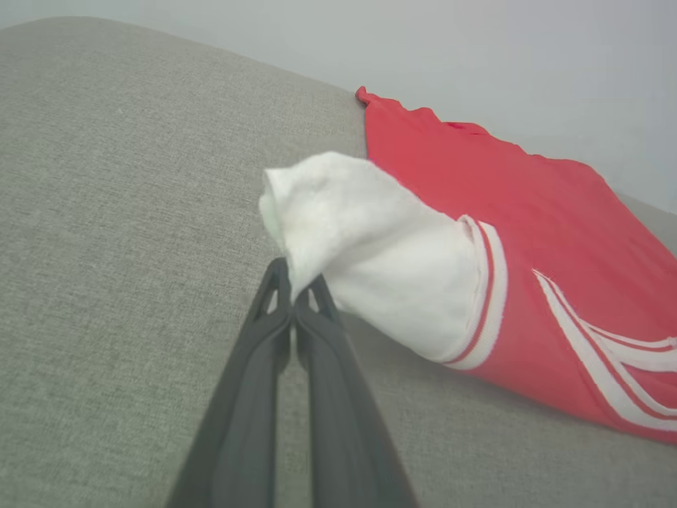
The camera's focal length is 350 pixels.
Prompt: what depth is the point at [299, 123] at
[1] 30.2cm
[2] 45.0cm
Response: [1]

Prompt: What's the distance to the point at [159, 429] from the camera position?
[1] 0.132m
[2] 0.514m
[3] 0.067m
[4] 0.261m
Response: [1]

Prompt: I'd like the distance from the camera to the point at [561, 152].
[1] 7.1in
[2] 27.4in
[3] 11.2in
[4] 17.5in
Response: [2]

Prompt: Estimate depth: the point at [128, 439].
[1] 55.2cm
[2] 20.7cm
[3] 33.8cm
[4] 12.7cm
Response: [4]

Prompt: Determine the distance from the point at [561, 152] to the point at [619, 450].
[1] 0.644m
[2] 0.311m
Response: [1]

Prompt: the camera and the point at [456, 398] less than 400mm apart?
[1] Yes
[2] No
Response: [1]

